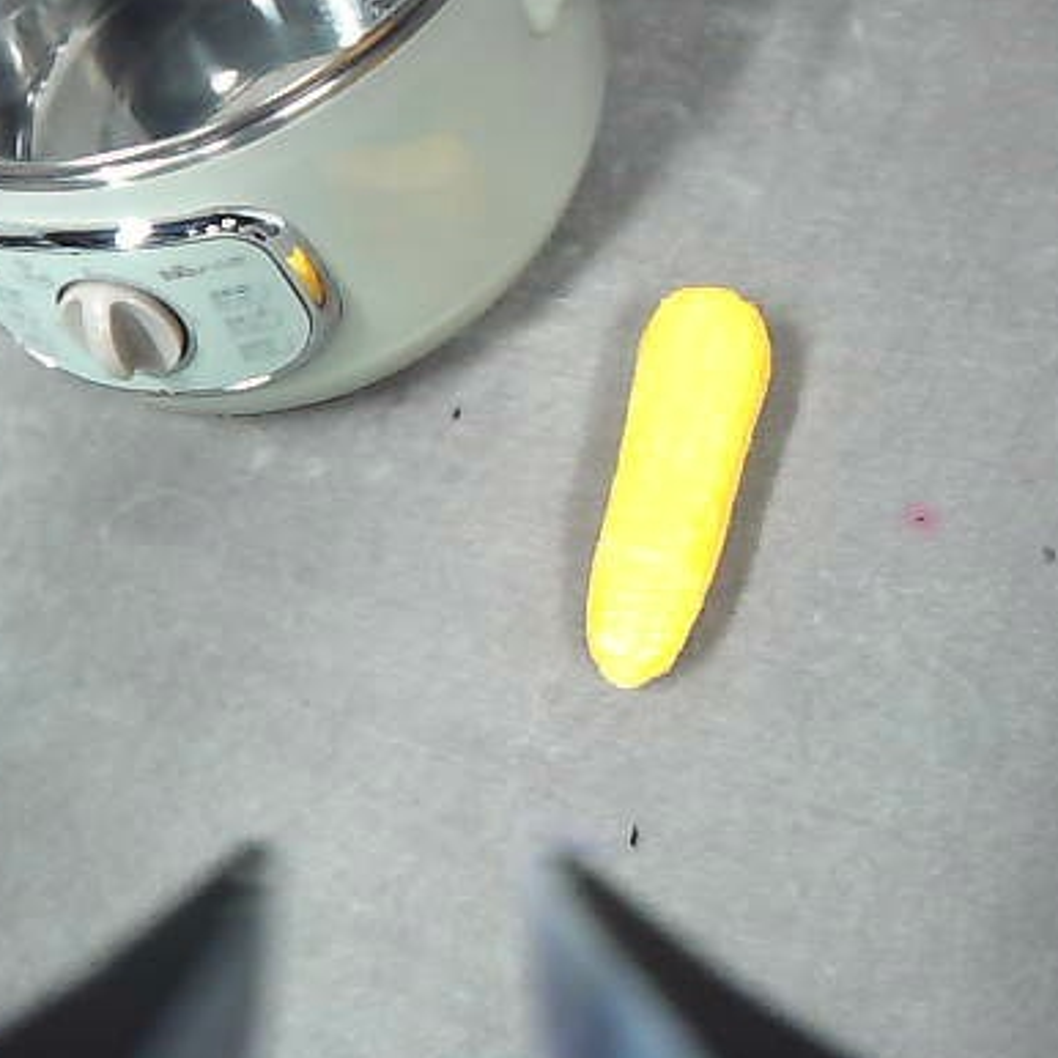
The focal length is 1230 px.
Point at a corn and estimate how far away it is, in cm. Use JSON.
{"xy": [678, 519], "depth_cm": 36.9}
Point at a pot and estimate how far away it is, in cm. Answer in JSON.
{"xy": [239, 239], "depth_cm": 35.0}
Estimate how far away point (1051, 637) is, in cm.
35.7
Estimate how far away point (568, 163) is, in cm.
41.4
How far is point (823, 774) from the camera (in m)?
0.359
